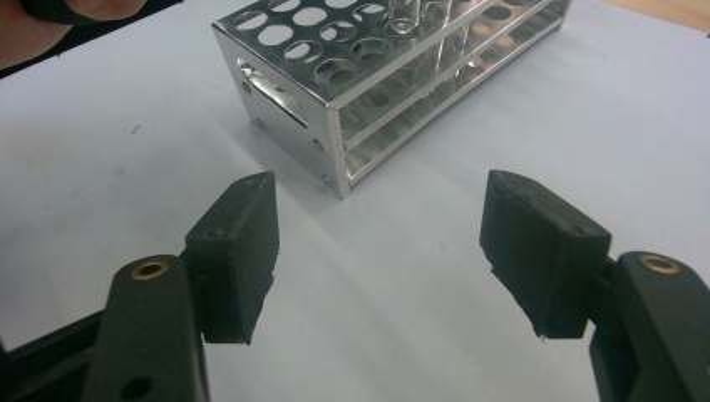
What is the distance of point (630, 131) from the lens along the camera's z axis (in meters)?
0.230

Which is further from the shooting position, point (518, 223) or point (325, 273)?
point (325, 273)

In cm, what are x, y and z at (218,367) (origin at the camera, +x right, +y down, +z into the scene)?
(-6.3, 7.8, 16.8)

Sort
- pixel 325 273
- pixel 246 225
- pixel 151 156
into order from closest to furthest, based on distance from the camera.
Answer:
pixel 246 225 < pixel 325 273 < pixel 151 156

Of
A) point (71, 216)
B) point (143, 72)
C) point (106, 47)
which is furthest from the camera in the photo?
point (106, 47)

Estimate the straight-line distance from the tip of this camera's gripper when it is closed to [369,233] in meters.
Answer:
0.092

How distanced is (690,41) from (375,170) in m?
0.267

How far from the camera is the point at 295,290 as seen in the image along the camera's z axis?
0.614 feet

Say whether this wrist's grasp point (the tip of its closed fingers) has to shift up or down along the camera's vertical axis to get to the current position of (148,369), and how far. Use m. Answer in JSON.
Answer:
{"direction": "down", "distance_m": 0.016}

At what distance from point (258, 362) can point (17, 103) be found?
305 millimetres

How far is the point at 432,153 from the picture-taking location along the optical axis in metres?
0.233

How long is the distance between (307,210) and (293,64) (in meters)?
0.082

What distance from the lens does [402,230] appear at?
0.203 m

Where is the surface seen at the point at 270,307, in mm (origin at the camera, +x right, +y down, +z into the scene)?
(-42, 54, 183)

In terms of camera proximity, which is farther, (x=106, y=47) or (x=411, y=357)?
(x=106, y=47)

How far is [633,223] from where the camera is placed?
194 millimetres

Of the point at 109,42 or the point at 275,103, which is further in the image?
the point at 109,42

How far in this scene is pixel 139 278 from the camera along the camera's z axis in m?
0.066

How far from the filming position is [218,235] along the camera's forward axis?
72mm

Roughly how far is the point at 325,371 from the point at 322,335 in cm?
1.6

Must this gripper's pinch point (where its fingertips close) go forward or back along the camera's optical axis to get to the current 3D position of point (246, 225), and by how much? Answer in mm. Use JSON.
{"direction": "back", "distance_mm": 34}

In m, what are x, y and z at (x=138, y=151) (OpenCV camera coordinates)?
(-0.151, -0.034, 0.253)

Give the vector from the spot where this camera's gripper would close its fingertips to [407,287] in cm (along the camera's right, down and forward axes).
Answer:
(1.8, 3.7, 7.2)

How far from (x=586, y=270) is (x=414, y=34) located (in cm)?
14.9

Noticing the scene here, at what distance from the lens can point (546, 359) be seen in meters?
0.160

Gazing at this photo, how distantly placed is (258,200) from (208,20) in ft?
1.111

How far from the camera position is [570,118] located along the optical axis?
0.241 m
